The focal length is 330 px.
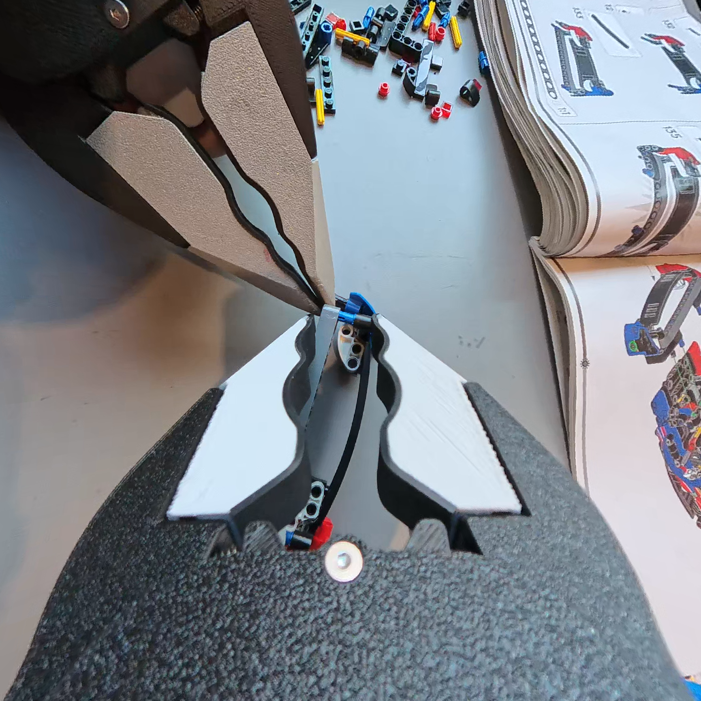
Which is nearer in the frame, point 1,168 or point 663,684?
point 663,684

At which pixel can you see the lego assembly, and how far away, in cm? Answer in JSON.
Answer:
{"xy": [347, 344], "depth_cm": 15.1}

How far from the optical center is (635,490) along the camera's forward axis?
0.201m

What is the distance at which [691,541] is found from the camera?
20.2 cm

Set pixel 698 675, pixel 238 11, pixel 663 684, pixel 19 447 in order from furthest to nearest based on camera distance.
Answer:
pixel 698 675 → pixel 19 447 → pixel 238 11 → pixel 663 684

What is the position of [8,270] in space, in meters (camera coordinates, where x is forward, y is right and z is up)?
(0.163, -0.174, 0.041)

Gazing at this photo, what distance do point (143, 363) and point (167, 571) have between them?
141 millimetres

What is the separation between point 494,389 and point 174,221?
0.185 metres

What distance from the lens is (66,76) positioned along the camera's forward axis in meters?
0.093

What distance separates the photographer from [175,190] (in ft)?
0.368

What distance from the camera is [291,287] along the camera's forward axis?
138 mm

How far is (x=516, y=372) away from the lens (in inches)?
8.02

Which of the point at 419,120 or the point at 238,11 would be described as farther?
the point at 419,120

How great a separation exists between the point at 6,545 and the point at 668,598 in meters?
0.348

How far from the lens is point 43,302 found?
0.537ft

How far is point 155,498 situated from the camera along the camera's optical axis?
0.064 m

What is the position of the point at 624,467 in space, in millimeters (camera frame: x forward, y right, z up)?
(201, 166, -71)

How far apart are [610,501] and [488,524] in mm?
196
